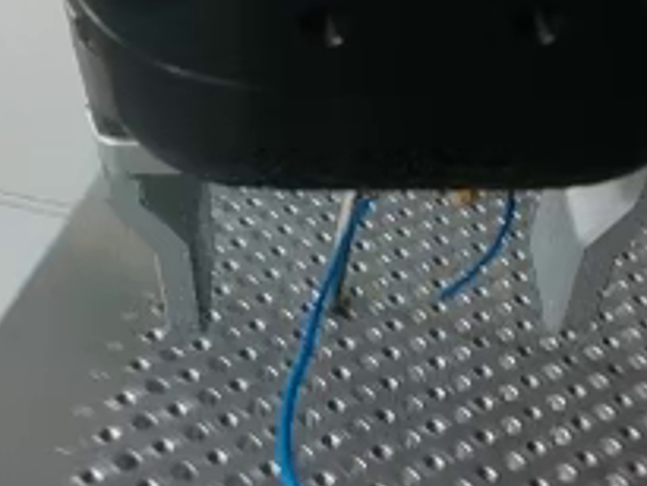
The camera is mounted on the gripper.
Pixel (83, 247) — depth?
44.2 centimetres

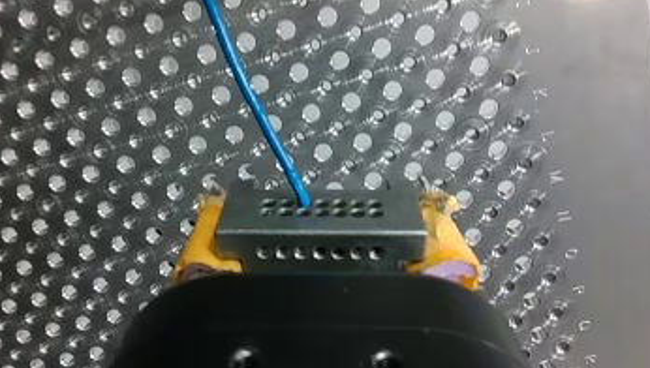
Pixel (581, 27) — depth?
27.1 centimetres

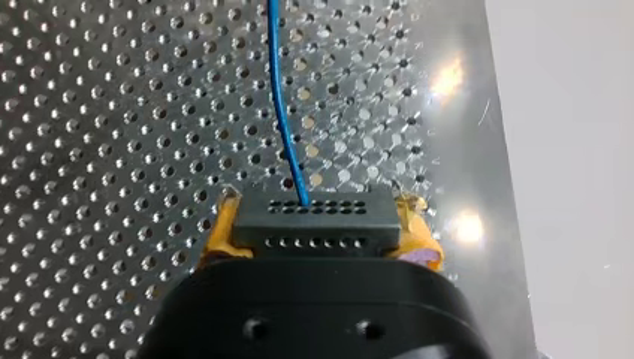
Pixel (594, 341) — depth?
33.5 centimetres

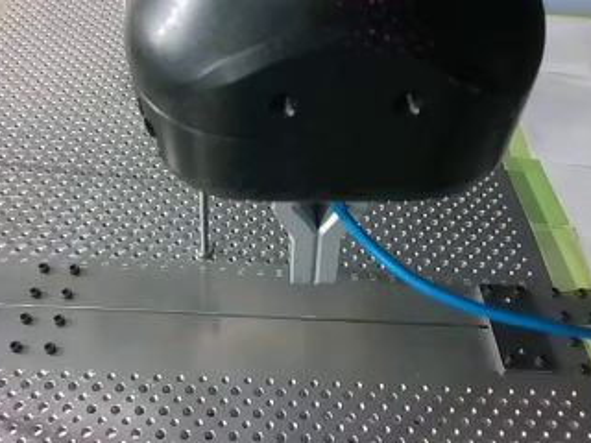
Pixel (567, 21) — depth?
104.3 centimetres

